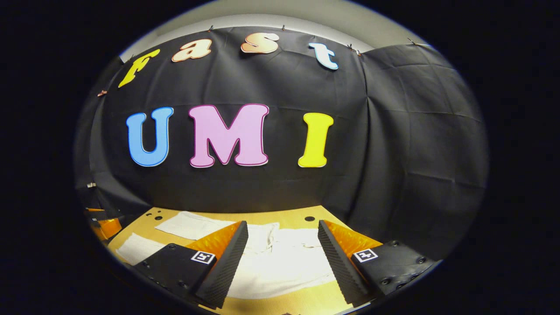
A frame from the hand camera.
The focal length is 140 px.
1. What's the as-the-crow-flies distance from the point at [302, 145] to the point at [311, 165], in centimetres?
Roughly 13 centimetres in a straight line.
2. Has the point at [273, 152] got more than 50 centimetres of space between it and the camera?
Yes
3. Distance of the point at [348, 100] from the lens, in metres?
It's roughly 0.66 metres from the lens.
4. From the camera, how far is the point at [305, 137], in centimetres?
Its depth is about 65 centimetres.
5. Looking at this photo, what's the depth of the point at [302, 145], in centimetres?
I'd say 66 centimetres.
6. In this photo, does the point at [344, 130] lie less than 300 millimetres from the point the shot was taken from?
No
